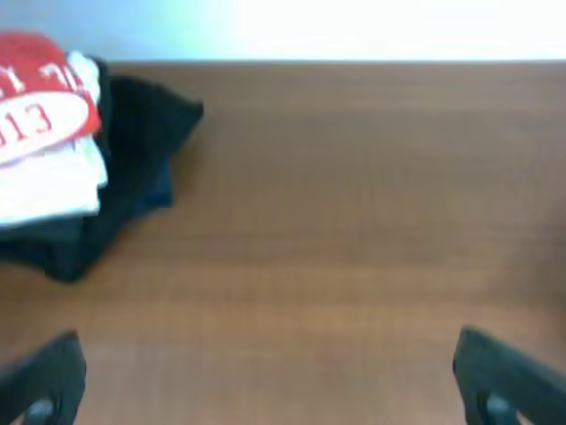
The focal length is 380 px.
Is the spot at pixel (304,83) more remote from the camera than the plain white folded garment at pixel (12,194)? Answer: yes
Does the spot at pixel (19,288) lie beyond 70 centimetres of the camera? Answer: no
